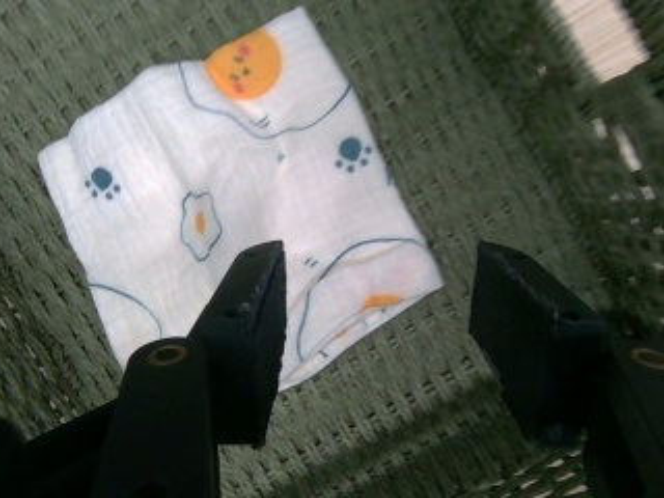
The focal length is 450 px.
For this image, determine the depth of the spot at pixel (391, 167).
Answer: It's about 212 millimeters away.
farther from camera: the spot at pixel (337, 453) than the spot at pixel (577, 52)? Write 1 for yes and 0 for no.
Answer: 1
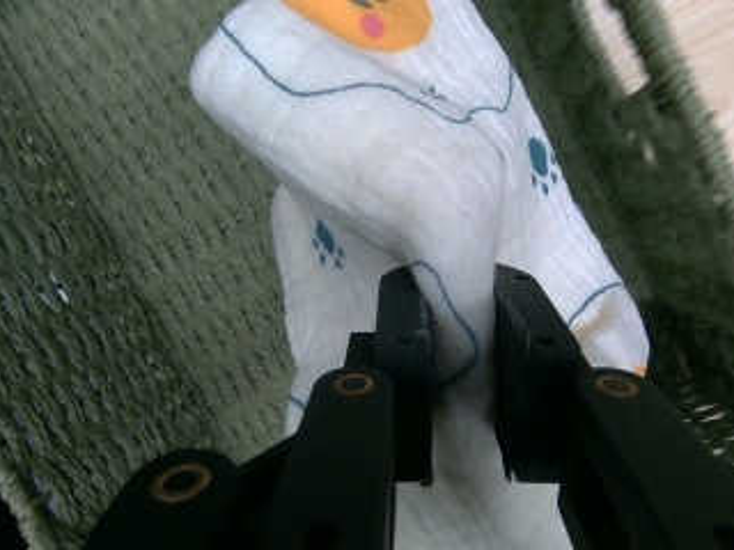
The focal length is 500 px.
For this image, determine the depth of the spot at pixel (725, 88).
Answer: It's about 238 millimeters away.
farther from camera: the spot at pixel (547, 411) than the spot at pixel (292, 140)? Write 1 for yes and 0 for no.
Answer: 0
